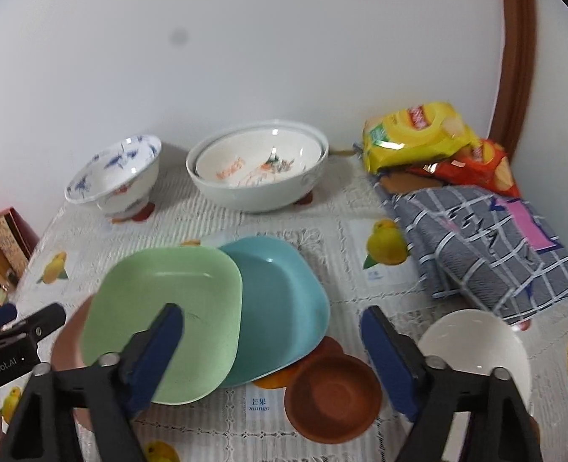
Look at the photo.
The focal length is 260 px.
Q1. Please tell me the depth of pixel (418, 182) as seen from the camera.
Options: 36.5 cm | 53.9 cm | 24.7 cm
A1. 36.5 cm

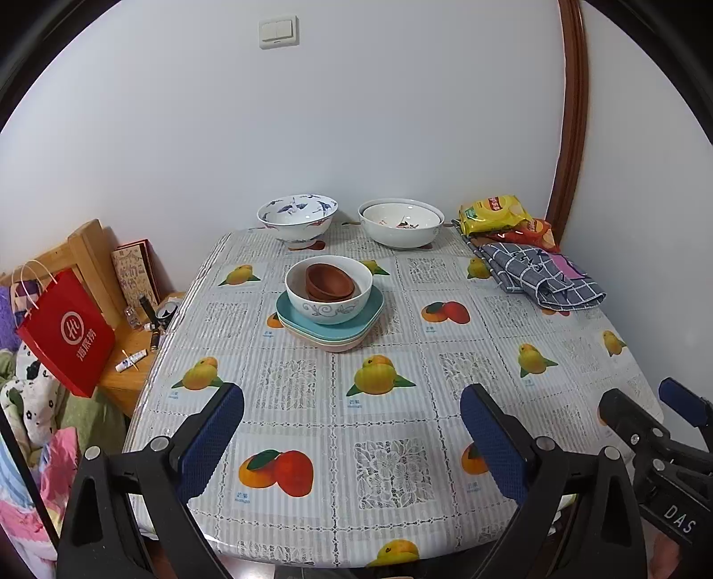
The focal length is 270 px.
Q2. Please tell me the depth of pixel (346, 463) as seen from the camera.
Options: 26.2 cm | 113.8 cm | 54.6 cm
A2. 26.2 cm

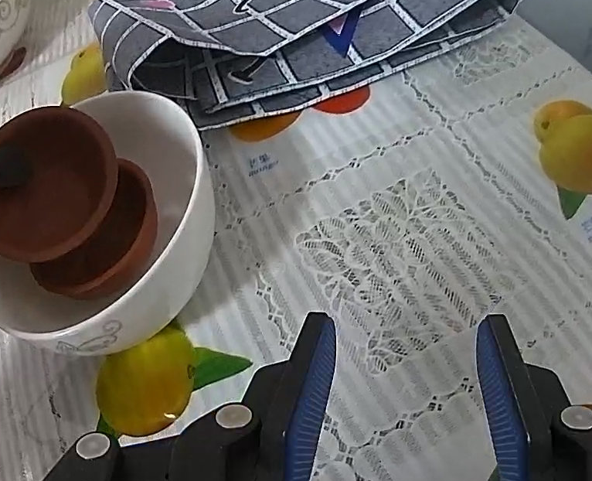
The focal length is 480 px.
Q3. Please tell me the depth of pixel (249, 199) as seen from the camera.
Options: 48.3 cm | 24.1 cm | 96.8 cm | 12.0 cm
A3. 24.1 cm

